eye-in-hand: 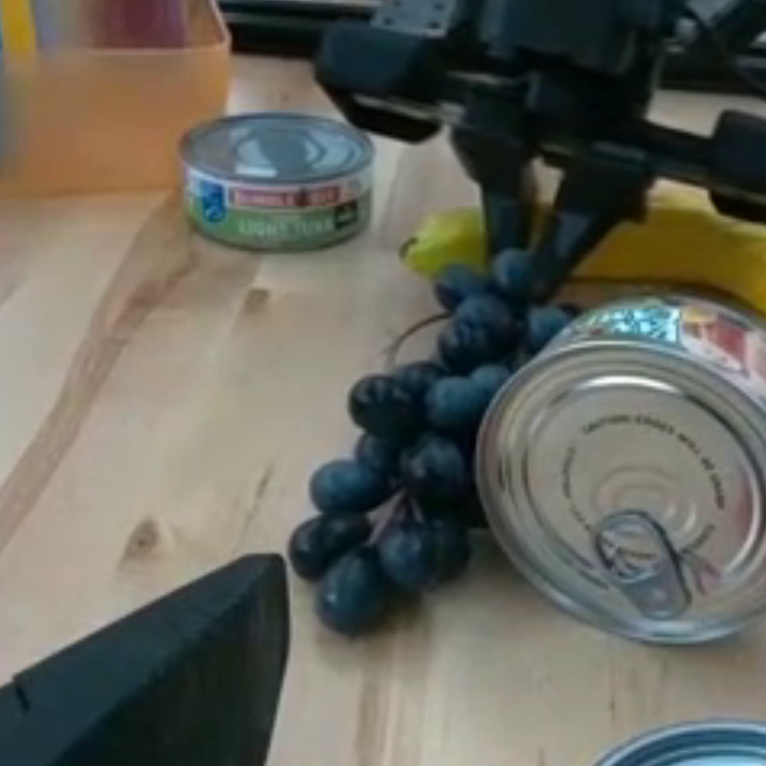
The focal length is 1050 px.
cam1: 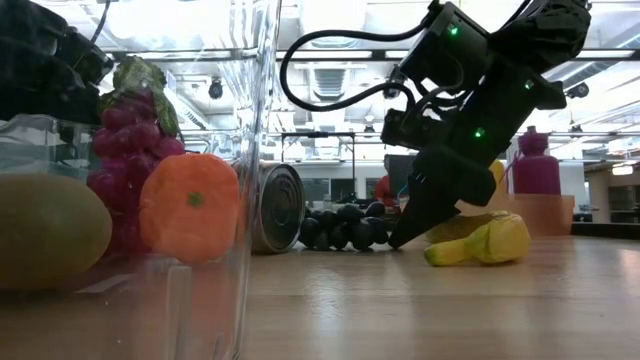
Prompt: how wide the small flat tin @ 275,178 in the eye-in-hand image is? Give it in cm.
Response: 8.0

